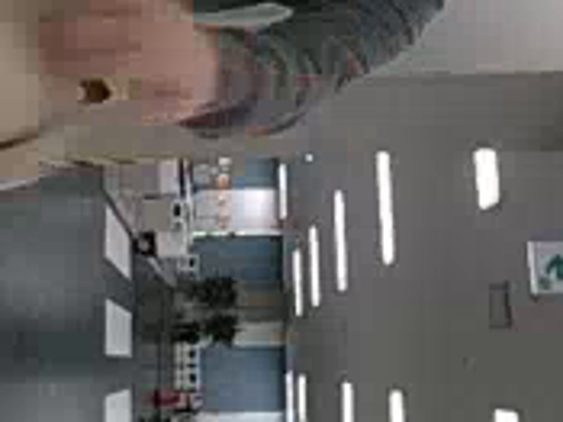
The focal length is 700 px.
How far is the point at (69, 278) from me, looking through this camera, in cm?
499.5 cm

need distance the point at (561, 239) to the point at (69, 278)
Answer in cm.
323.0 cm

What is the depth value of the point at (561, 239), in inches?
141.0 in

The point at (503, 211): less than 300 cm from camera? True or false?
false

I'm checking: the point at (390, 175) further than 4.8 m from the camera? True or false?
true

